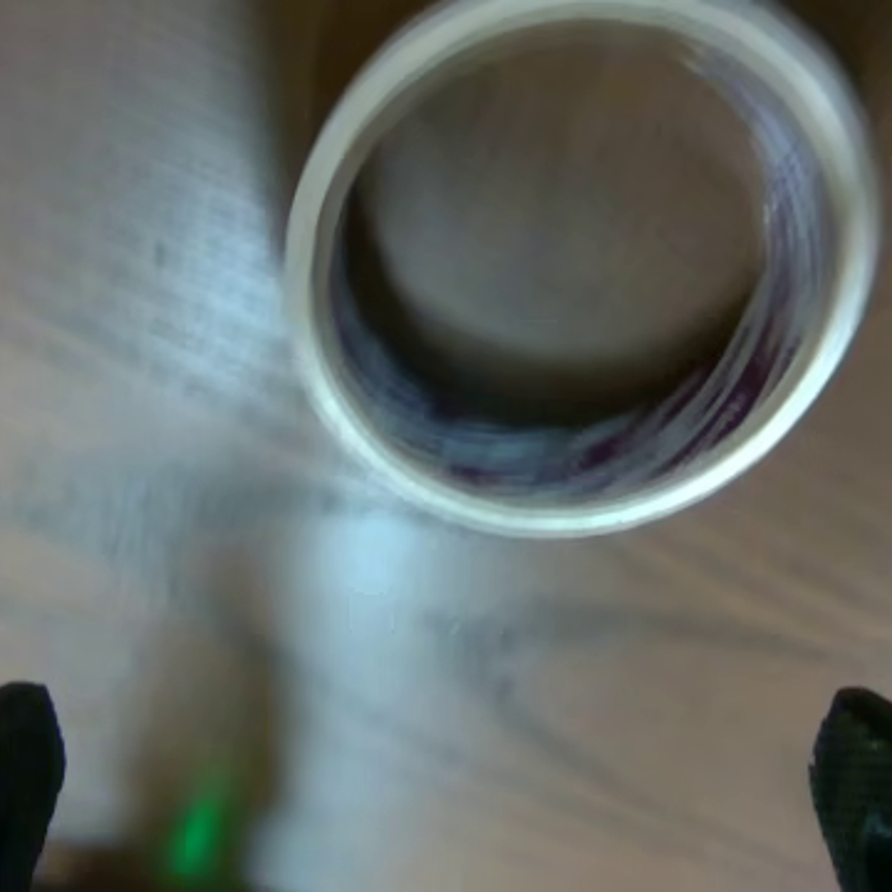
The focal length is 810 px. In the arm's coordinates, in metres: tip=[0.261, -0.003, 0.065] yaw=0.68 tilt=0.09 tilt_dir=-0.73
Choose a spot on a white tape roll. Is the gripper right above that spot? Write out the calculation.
White tape roll: at (519, 481)
Going straight down, the gripper lands at: (420, 477)
Gap right in the image ≈ 0.019 m
Gap up in the image ≈ -0.005 m
Image right, in the arm's axes = (cos(yaw), sin(yaw)) = (cos(0.68), sin(0.68)) = (0.778, 0.629)
Image up, in the arm's axes = (-sin(yaw), cos(yaw)) = (-0.629, 0.778)
Move = gap right · image right + gap up · image up = 0.019 · (0.778, 0.629) + (-0.005) · (-0.629, 0.778) = (0.018, 0.008) m
New position = tip + move = (0.261, -0.003) + (0.018, 0.008) = (0.279, 0.005) m
Distance to move = √(0.018² + 0.008²) = 0.01970 m
Lined up (within 0.02 m)? 0.01970 < 0.02, so yes
